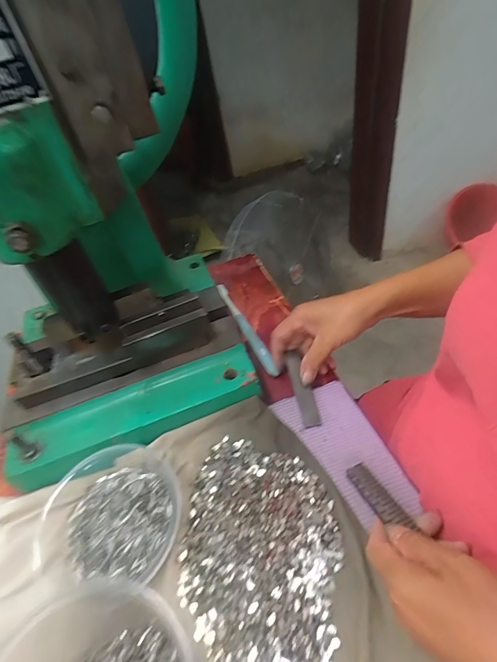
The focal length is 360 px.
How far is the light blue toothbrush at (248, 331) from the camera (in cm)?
48.7
